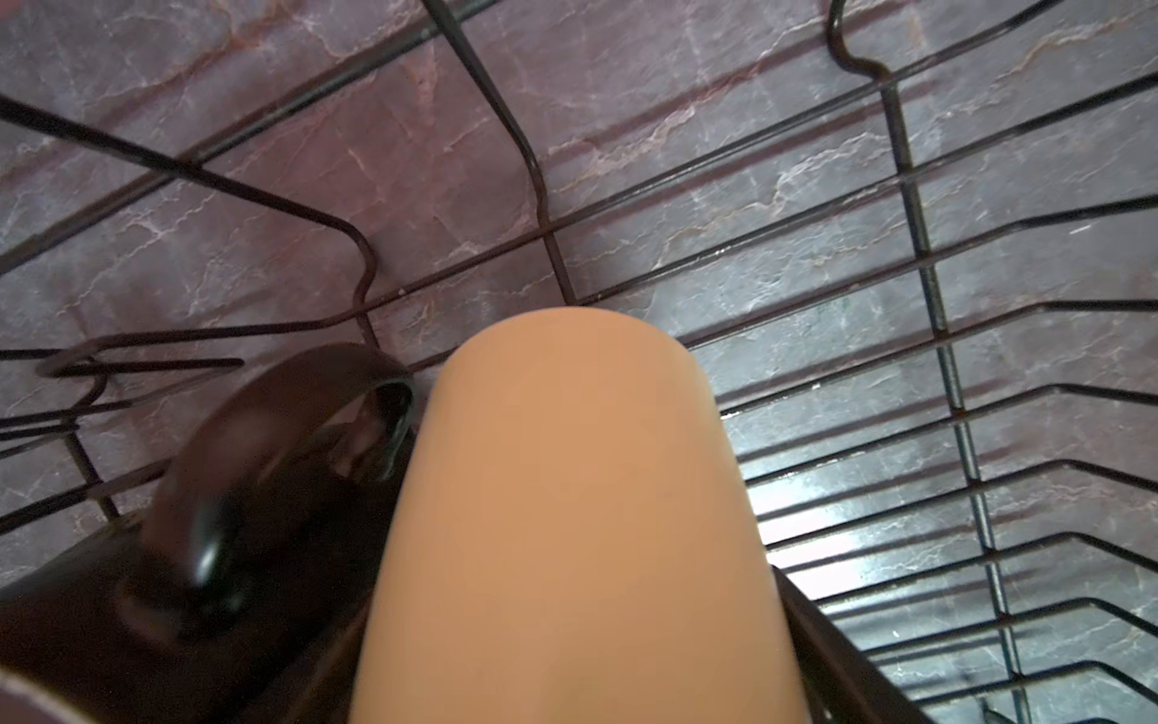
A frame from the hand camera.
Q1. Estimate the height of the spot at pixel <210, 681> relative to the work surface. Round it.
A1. Relative to the work surface, the height of the spot at pixel <210, 681> is 11 cm.

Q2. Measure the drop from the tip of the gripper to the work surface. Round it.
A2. To bring its tips level with the work surface, the hand must descend 8 cm.

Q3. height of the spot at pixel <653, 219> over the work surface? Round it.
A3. Measured up from the work surface, the spot at pixel <653, 219> is at 0 cm.

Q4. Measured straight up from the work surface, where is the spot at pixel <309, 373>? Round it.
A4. The spot at pixel <309, 373> is 8 cm above the work surface.

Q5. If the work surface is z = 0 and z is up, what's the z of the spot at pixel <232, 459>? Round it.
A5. The spot at pixel <232, 459> is 10 cm above the work surface.

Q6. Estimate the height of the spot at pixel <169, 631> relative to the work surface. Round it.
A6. Relative to the work surface, the height of the spot at pixel <169, 631> is 11 cm.

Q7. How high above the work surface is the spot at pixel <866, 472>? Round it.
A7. Measured up from the work surface, the spot at pixel <866, 472> is at 0 cm.

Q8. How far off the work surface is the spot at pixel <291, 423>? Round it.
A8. Measured up from the work surface, the spot at pixel <291, 423> is at 9 cm.

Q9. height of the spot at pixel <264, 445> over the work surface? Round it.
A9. Measured up from the work surface, the spot at pixel <264, 445> is at 10 cm.

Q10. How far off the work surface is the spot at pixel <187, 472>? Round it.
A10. Relative to the work surface, the height of the spot at pixel <187, 472> is 10 cm.

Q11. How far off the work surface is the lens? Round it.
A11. The lens's height over the work surface is 16 cm.

